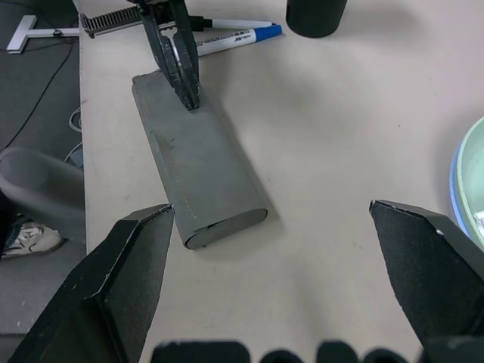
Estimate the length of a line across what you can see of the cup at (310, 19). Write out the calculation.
True size ≈ 5.3 cm
Endpoints: (285, 19), (340, 19)
Size in the image = 340 − 285 = 55 px
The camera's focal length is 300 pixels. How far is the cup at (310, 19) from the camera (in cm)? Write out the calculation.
Distance from the camera = focal length × true size / size in the image = 300 × 5.3 / 55 = 28.9 cm
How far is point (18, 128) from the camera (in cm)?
101.2
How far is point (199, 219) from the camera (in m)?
0.176
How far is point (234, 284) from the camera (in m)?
0.181
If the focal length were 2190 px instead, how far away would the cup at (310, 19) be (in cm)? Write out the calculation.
Distance from the camera = focal length × true size / size in the image = 2190 × 5.3 / 55 = 211.0 cm
